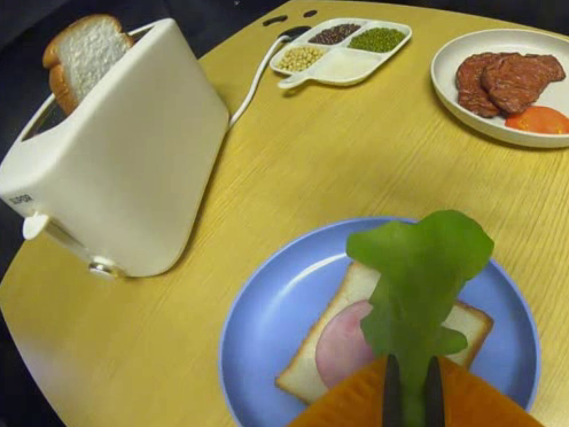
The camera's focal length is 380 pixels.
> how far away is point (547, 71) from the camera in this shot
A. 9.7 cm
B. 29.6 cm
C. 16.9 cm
B. 29.6 cm
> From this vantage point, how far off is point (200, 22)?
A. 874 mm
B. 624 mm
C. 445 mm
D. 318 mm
A. 874 mm
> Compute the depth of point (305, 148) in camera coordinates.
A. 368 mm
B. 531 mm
A. 368 mm
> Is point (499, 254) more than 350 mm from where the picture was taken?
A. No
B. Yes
A. No
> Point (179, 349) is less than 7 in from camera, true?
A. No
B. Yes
A. No
